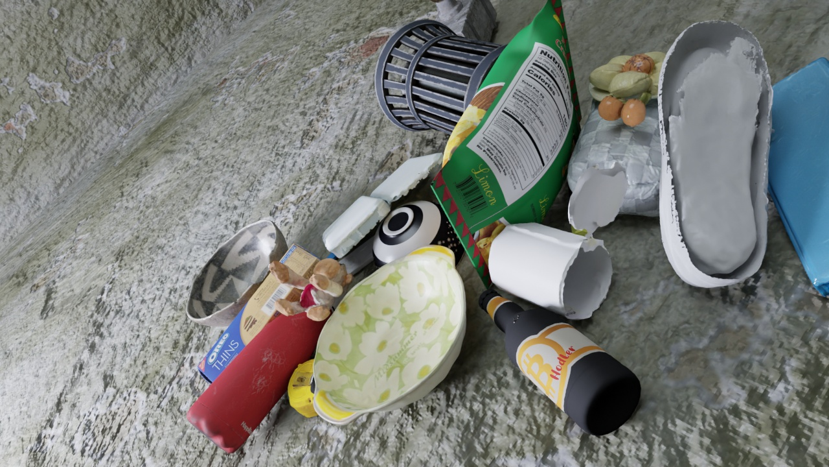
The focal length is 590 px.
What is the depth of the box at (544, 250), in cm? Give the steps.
Opposite edges: (588, 170), (588, 318)
True size parallel to the image plane: about 14.0 cm
Size in pixels = 318 - 170 = 148 px
Distance from the camera = focal length * true size / size in pixels = 590 * 14.0 / 148 = 55.8 cm
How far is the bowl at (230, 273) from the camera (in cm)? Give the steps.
Opposite edges: (273, 221), (195, 322)
True size parallel to the image plane: about 18.8 cm
Size in pixels = sqrt((273 - 195)^2 + (322 - 221)^2) = 128 px
Distance from the camera = focal length * true size / size in pixels = 590 * 18.8 / 128 = 86.7 cm
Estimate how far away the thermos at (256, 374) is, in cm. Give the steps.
Opposite edges: (308, 318), (208, 437)
True size parallel to the image plane: about 19.1 cm
Size in pixels = sqrt((308 - 208)^2 + (437 - 318)^2) = 155 px
Distance from the camera = focal length * true size / size in pixels = 590 * 19.1 / 155 = 72.7 cm
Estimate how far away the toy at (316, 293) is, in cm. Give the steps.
Opposite edges: (273, 275), (351, 275)
True size parallel to the image plane: about 9.4 cm
Size in pixels = 351 - 273 = 78 px
Distance from the camera = focal length * true size / size in pixels = 590 * 9.4 / 78 = 71.1 cm
